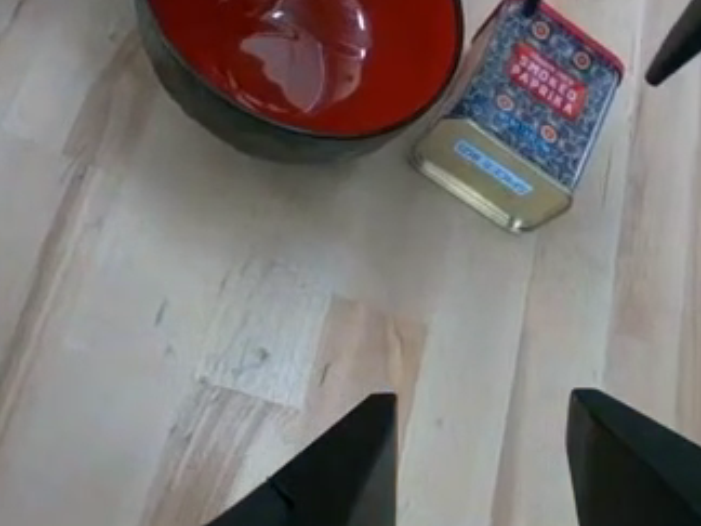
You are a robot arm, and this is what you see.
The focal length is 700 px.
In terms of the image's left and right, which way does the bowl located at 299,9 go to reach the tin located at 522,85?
right
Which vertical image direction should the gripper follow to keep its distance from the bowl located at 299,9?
down
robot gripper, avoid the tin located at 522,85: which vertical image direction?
down
